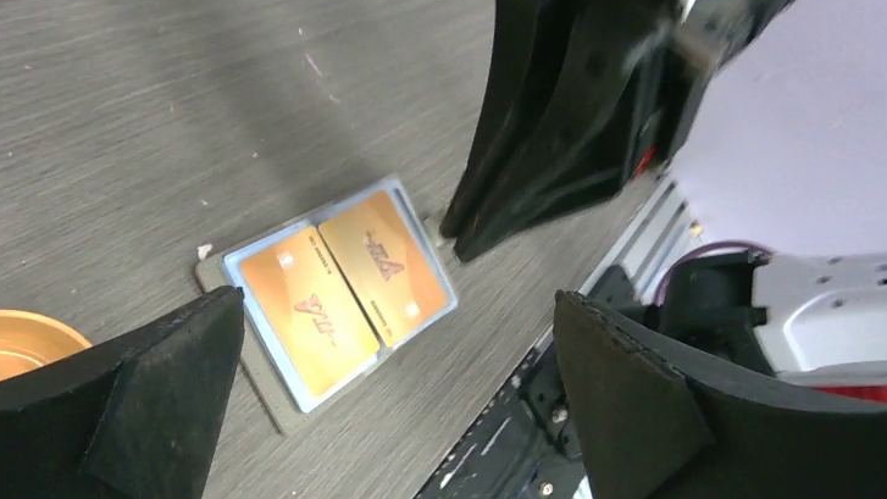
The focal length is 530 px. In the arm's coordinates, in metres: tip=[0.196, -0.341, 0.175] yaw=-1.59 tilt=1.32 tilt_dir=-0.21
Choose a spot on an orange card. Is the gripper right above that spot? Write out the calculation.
Orange card: at (293, 278)
Going straight down, the gripper lands at: (210, 368)
Offset right in the picture: about 0.034 m
Offset up in the picture: about 0.052 m
Picture right, in the arm's axes = (cos(yaw), sin(yaw)) = (cos(-1.59), sin(-1.59)) = (-0.019, -1.000)
Picture up, in the arm's axes = (-sin(yaw), cos(yaw)) = (1.000, -0.019)
Move = offset right * picture right + offset up * picture up = 0.034 * (-0.019, -1.000) + 0.052 * (1.000, -0.019) = (0.051, -0.035) m
New position = tip + move = (0.196, -0.341) + (0.051, -0.035) = (0.247, -0.376) m
Distance to move = sqrt(0.051^2 + (-0.035)^2) = 0.062 m
Lined up (within 0.02 m)? 0.062 >= 0.02, so no
